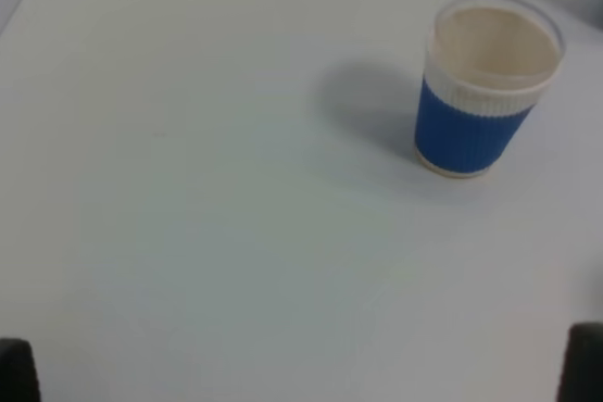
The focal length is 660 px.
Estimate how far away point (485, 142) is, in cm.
38.6
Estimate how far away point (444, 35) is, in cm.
36.8
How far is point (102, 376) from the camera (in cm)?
34.5
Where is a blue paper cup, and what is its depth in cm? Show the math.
Pixel: (484, 95)
Edge pixels: (424, 71), (538, 100)
Apparent size = √((538 − 424)² + (100 − 71)²) = 118 px
Actual size ≈ 6.2 cm
Depth = focal length × actual size ÷ apparent size = 660 × 6.2 ÷ 118 = 34.7 cm
